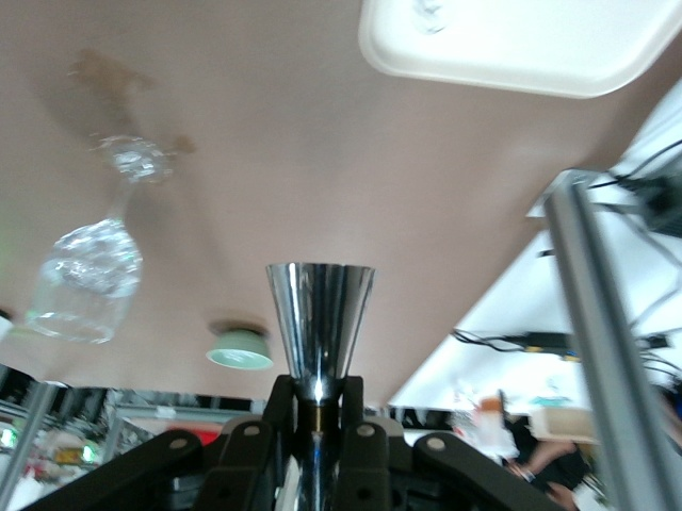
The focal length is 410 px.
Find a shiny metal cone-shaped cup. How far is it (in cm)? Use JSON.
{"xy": [321, 298], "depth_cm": 13.7}
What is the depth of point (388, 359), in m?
1.003
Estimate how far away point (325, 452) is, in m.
0.136
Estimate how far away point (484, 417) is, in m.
1.311
